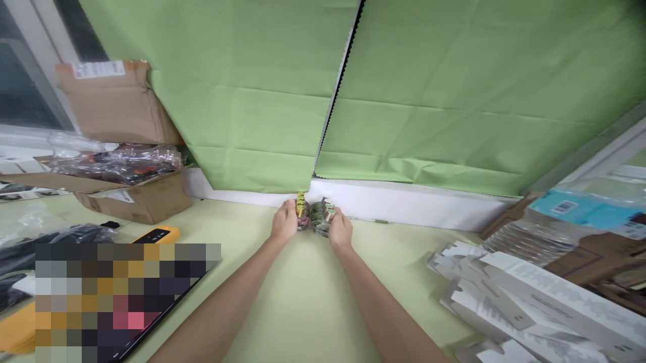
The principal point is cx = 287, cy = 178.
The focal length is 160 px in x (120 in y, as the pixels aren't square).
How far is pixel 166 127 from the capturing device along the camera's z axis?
0.373 m

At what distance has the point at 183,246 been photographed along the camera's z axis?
0.323 metres

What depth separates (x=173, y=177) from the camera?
1.324ft

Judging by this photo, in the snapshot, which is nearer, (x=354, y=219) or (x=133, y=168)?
(x=133, y=168)

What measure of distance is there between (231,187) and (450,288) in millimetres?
561

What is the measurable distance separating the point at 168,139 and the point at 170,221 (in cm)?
27.6

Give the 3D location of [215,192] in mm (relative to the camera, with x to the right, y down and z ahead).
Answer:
(-232, 62, 511)

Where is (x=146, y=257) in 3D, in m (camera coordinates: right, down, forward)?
(-0.278, 0.208, 0.313)

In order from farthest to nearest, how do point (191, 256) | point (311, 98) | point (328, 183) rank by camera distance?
point (328, 183)
point (311, 98)
point (191, 256)

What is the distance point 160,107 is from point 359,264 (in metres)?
0.588

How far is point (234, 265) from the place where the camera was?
308 mm

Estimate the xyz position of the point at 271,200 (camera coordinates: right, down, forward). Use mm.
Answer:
(-48, 90, 491)

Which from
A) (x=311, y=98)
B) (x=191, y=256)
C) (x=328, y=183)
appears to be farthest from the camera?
(x=328, y=183)

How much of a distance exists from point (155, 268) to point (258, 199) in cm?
29.2

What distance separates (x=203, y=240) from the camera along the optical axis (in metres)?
0.348

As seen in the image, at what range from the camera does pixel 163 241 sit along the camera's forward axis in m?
0.321

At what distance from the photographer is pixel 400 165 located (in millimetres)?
515

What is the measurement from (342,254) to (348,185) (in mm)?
231

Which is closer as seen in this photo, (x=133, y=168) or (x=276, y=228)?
(x=276, y=228)

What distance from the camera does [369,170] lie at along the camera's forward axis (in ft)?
1.741

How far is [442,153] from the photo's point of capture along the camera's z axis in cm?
48.4

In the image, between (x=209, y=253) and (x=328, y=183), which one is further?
(x=328, y=183)

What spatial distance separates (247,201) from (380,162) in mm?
462
